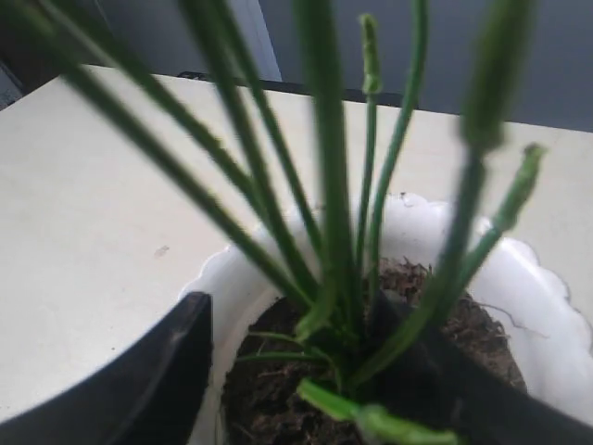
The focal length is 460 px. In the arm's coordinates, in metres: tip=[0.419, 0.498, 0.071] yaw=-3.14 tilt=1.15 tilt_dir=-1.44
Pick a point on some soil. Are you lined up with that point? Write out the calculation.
Soil: at (412, 279)
Spot straight below the gripper: (345, 431)
Error right in the image: about 0.034 m
Error up in the image: about 0.033 m
Image right, in the arm's axes = (cos(yaw), sin(yaw)) = (cos(-3.14), sin(-3.14)) = (-1.000, -0.002)
Image up, in the arm's axes = (-sin(yaw), cos(yaw)) = (0.002, -1.000)
Move = error right * image right + error up * image up = 0.034 * (-1.000, -0.002) + 0.033 * (0.002, -1.000) = (-0.034, -0.033) m
Target = tip + move = (0.419, 0.498) + (-0.034, -0.033) = (0.385, 0.465) m
Length of the move = sqrt((-0.034)^2 + (-0.033)^2) = 0.047 m
Lined up (within 0.02 m)? 0.047 >= 0.02, so no
